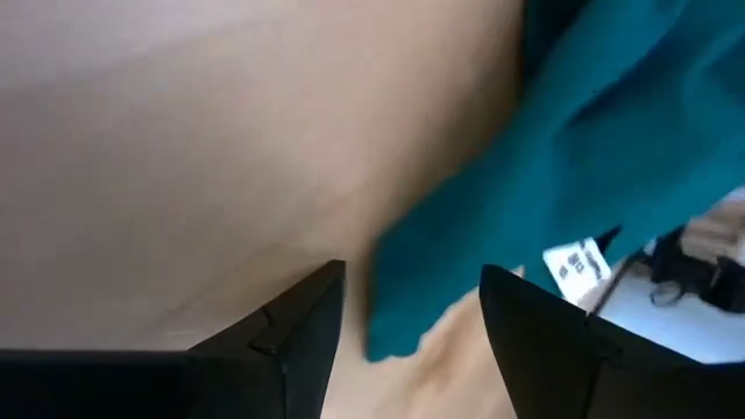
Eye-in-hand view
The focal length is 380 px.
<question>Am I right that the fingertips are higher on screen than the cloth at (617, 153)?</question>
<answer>No.</answer>
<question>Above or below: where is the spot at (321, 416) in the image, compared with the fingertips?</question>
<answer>In the image, the spot at (321, 416) is below the fingertips.</answer>
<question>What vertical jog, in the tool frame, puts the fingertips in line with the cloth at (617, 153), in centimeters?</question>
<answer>Shift 2.5 cm up.</answer>
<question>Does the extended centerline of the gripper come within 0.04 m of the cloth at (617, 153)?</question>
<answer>No.</answer>
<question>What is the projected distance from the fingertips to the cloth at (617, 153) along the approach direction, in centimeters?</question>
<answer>6.6 cm in the pointing direction.</answer>
